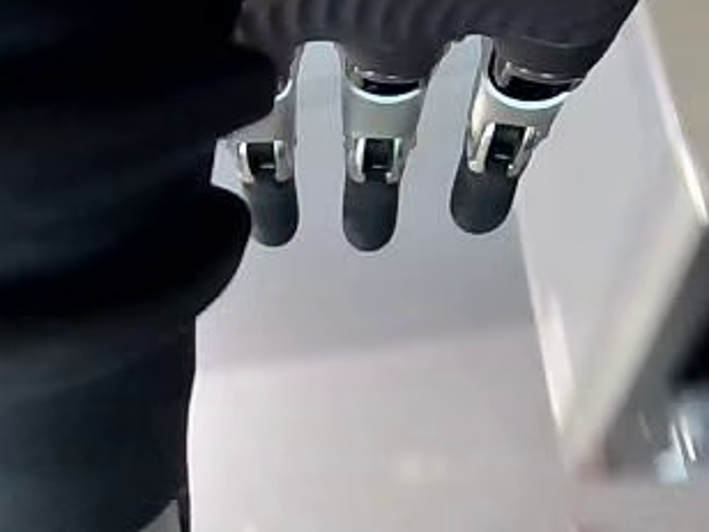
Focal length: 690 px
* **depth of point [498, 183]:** 16.4 centimeters
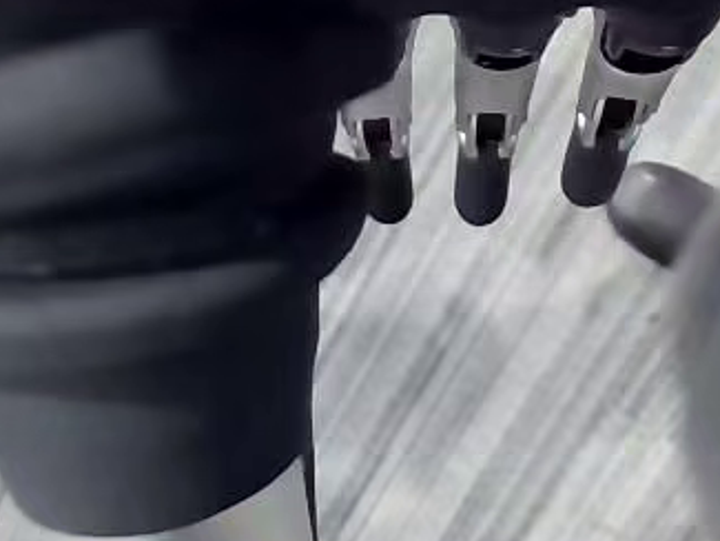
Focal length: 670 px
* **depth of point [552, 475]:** 52.5 centimeters
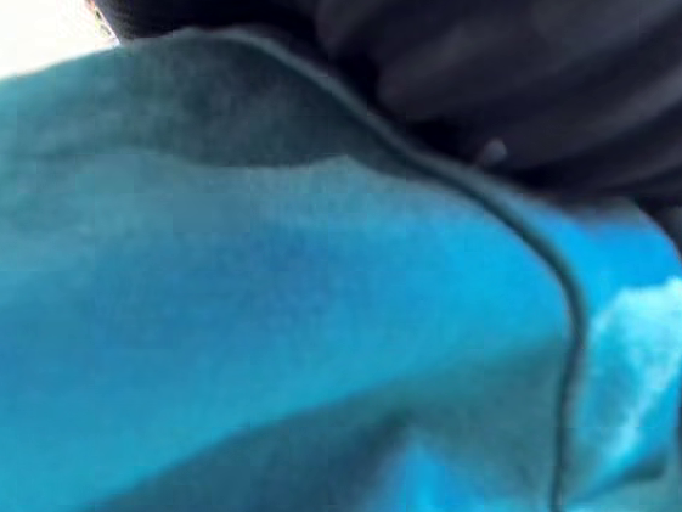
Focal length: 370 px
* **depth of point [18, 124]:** 8.1 centimeters
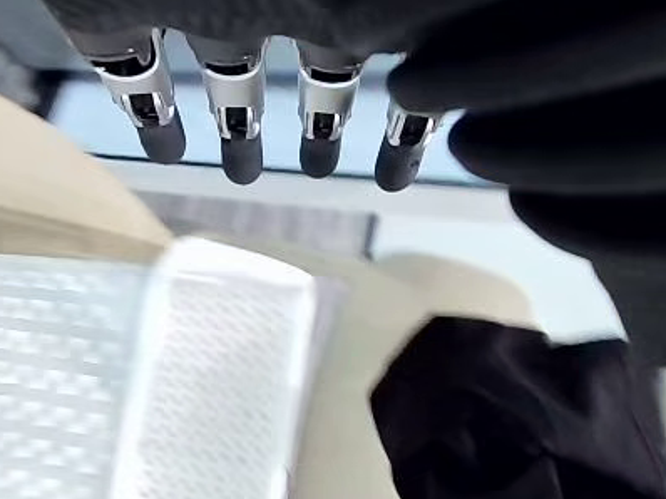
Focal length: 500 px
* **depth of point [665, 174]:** 6.0 centimeters
